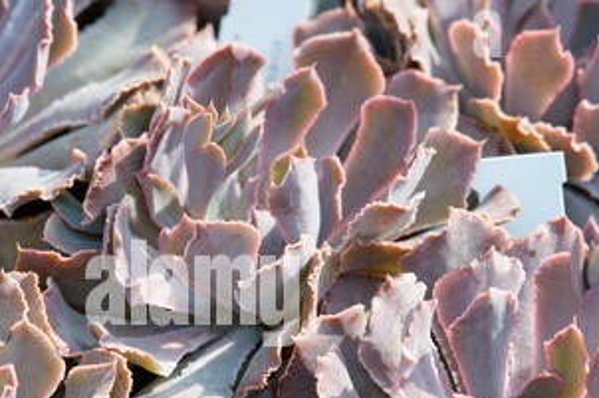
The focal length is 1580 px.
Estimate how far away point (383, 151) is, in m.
0.56
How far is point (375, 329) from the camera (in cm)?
50.0
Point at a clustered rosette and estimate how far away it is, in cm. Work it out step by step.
Location: (244, 226)
Edge pixels: (70, 353), (403, 99)
Apparent size = √((403 - 70)² + (353 - 99)²) = 419 px
True size ≈ 14.4 cm
Distance = focal length · true size / apparent size = 1580 · 14.4 / 419 = 54.3 cm
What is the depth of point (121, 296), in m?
0.54
